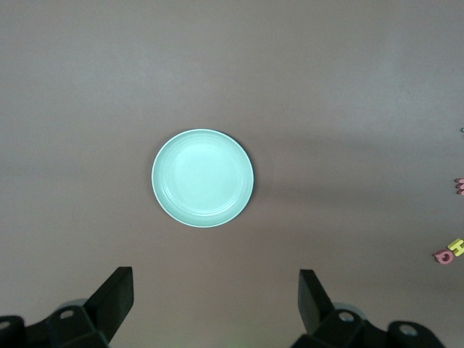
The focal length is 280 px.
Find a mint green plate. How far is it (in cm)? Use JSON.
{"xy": [204, 177], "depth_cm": 57.0}
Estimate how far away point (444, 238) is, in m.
0.616
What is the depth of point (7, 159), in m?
0.559
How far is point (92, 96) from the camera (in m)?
0.534
